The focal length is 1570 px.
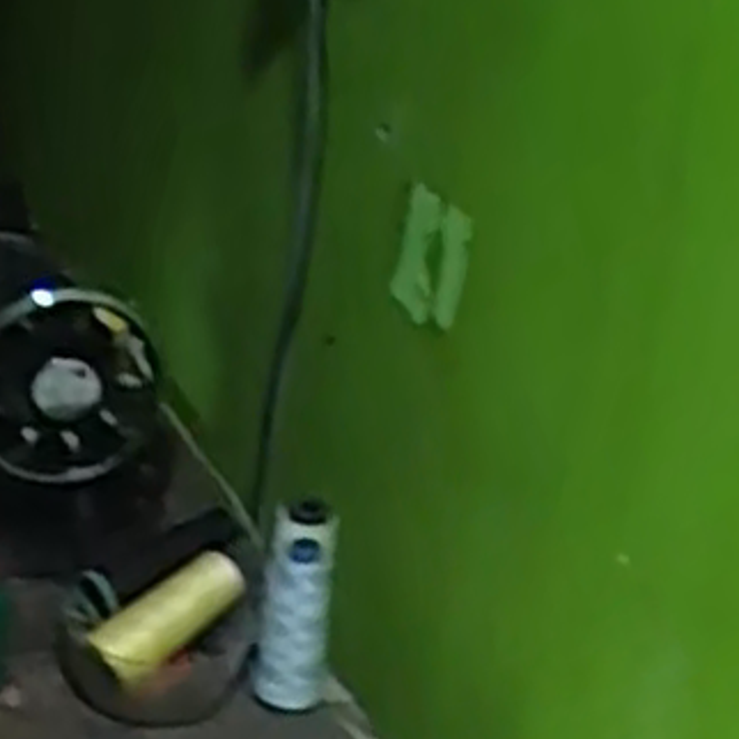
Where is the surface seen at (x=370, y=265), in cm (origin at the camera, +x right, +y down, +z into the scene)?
(0.1, -7.2, 108.1)

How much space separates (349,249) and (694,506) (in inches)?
16.26

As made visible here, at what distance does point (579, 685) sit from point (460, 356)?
0.753 ft

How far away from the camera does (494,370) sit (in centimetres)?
95.3

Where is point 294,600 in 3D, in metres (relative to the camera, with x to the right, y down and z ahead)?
(-0.046, 0.143, 0.967)

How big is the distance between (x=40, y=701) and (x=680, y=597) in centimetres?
43.2

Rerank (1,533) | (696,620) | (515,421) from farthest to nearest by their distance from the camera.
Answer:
(1,533) → (515,421) → (696,620)

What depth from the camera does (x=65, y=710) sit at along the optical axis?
38.12 inches

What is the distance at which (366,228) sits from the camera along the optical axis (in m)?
1.07

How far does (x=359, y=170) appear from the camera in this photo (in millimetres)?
1034

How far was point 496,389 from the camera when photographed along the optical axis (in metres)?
0.95

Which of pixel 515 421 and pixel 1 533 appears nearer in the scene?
pixel 515 421

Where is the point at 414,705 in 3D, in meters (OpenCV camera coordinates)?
(0.028, 0.213, 0.989)

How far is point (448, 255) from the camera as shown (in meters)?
0.96

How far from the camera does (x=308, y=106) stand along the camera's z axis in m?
1.07

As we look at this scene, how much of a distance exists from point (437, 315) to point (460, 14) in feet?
0.59

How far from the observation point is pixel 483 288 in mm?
946

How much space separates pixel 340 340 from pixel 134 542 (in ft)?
0.69

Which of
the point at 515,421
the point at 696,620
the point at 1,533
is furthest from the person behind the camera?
the point at 1,533

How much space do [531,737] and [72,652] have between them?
293 millimetres

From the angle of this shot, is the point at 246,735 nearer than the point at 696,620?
No

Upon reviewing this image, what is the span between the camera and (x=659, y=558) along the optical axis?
2.498 feet
